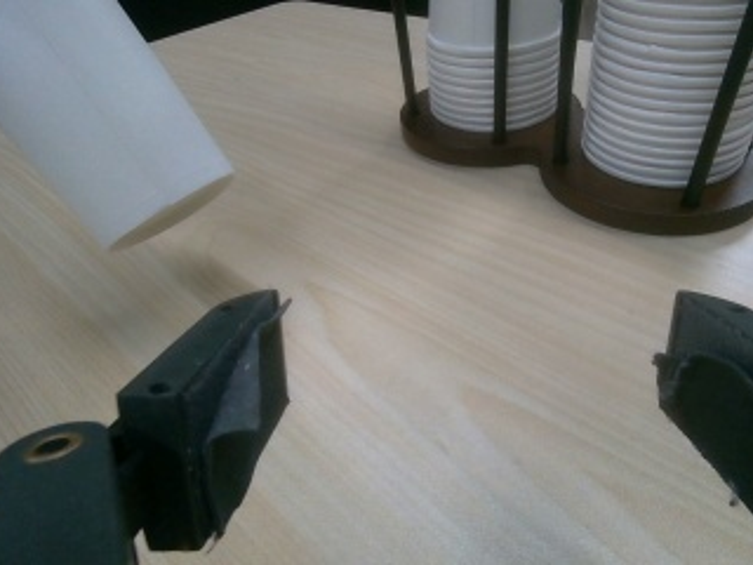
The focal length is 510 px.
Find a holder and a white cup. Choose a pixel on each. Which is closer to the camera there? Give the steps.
Holder: pixel (704, 208), depth ≈ 21.5 cm
White cup: pixel (52, 62), depth ≈ 15.0 cm
Depths: 15.0 < 21.5
Answer: white cup
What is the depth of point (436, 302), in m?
0.200
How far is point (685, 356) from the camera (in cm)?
9.0
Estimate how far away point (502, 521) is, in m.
0.136
